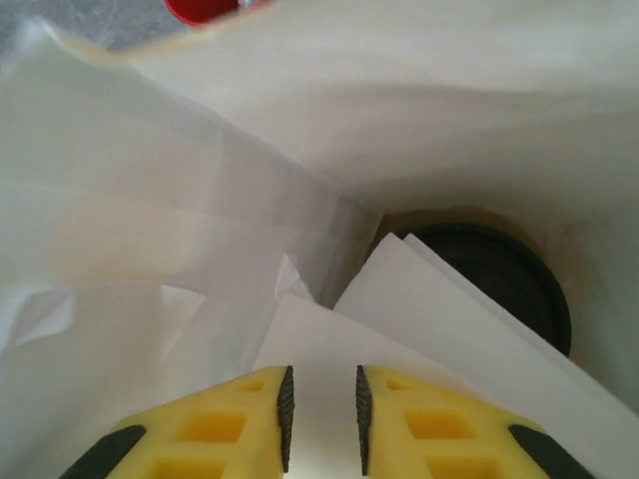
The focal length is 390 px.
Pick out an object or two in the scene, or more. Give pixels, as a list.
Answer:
- takeout coffee (499,282)

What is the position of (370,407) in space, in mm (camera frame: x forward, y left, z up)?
(72, -9, -32)

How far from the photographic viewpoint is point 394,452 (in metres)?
0.056

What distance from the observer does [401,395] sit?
0.239 ft

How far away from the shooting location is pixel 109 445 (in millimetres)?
58

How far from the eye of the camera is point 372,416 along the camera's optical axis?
69 mm

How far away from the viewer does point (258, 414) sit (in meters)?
0.067

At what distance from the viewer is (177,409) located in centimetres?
6.8

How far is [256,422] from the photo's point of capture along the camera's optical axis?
0.212ft

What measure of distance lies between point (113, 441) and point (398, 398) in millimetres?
48

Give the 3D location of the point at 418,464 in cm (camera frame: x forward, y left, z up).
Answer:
(5.4, -1.3, -3.2)

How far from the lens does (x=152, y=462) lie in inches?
2.16
